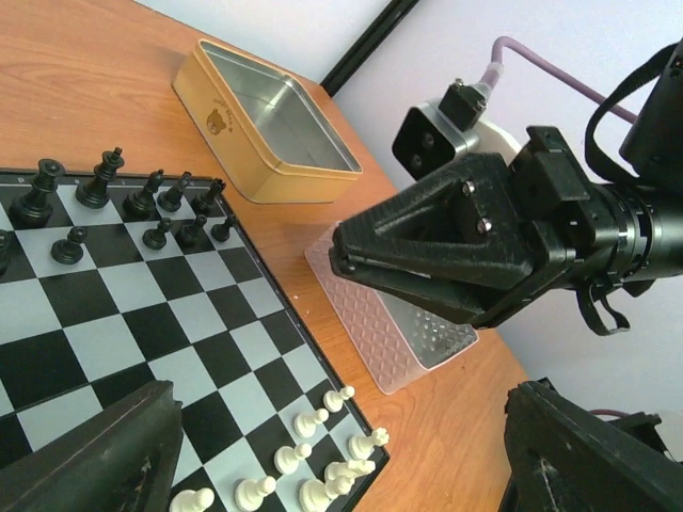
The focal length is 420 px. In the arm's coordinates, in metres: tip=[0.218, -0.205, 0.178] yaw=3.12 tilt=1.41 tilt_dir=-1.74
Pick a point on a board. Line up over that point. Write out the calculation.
Board: at (197, 317)
Going straight down, the gripper lands: below the image
Gap right in the image ≈ 0.003 m
Gap up in the image ≈ 0.139 m
Image right, in the arm's axes = (cos(yaw), sin(yaw)) = (cos(3.12), sin(3.12)) = (-1.000, 0.022)
Image up, in the arm's axes = (-sin(yaw), cos(yaw)) = (-0.022, -1.000)
Move = gap right × image right + gap up × image up = 0.003 × (-1.000, 0.022) + 0.139 × (-0.022, -1.000) = (-0.006, -0.139) m
Target = tip + move = (0.218, -0.205) + (-0.006, -0.139) = (0.212, -0.344) m
Length of the move = √((-0.006)² + (-0.139)²) = 0.139 m
Already lined up (within 0.02 m)? 0.139 ≥ 0.02, so no
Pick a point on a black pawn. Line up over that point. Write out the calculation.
Black pawn: at (67, 251)
Going straight down, the gripper lands: below the image
Gap right in the image ≈ -0.081 m
Gap up in the image ≈ 0.128 m
Image right, in the arm's axes = (cos(yaw), sin(yaw)) = (cos(3.12), sin(3.12)) = (-1.000, 0.022)
Image up, in the arm's axes = (-sin(yaw), cos(yaw)) = (-0.022, -1.000)
Move = gap right × image right + gap up × image up = -0.081 × (-1.000, 0.022) + 0.128 × (-0.022, -1.000) = (0.078, -0.130) m
Target = tip + move = (0.218, -0.205) + (0.078, -0.130) = (0.296, -0.335) m
Length of the move = √(0.078² + (-0.130)²) = 0.152 m
Already lined up (within 0.02 m)? 0.152 ≥ 0.02, so no
